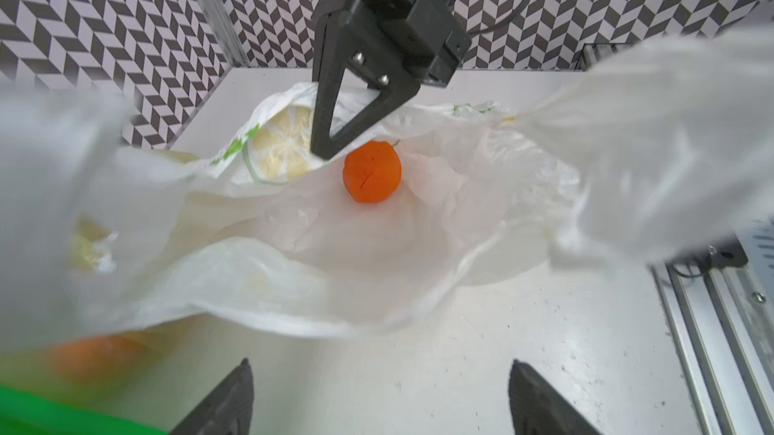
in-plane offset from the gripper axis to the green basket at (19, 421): 26 centimetres left and 16 centimetres down.
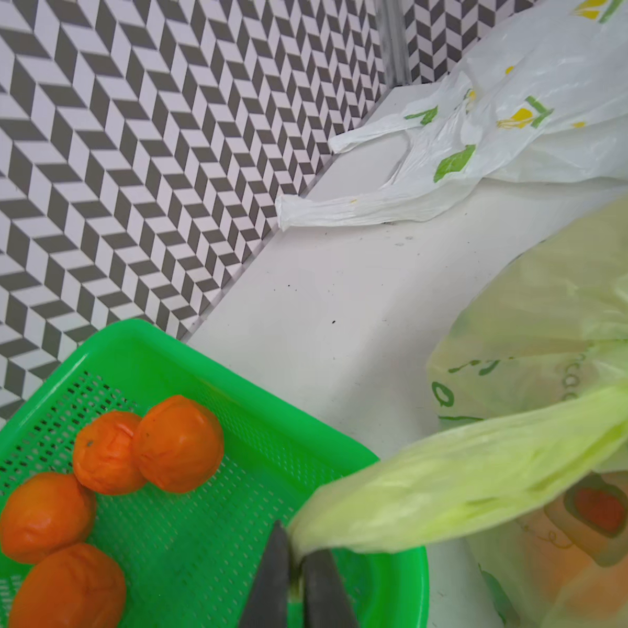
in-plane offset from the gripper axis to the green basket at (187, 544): 7 centimetres left and 20 centimetres down.
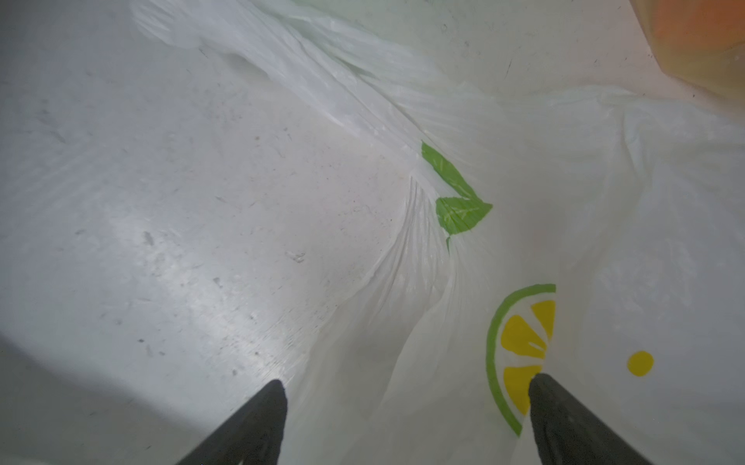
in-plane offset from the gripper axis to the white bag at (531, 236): 8 centimetres right and 2 centimetres up.
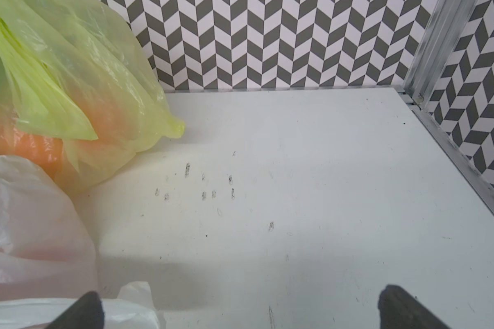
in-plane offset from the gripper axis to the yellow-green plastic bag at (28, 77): 15 centimetres left and 4 centimetres up.
